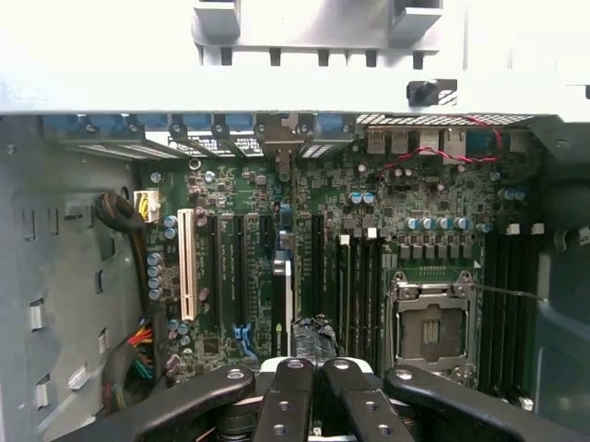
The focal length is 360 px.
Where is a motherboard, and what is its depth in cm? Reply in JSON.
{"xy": [361, 241], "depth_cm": 28.7}
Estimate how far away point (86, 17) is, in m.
0.282
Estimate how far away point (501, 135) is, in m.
0.285
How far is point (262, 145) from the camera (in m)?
0.189
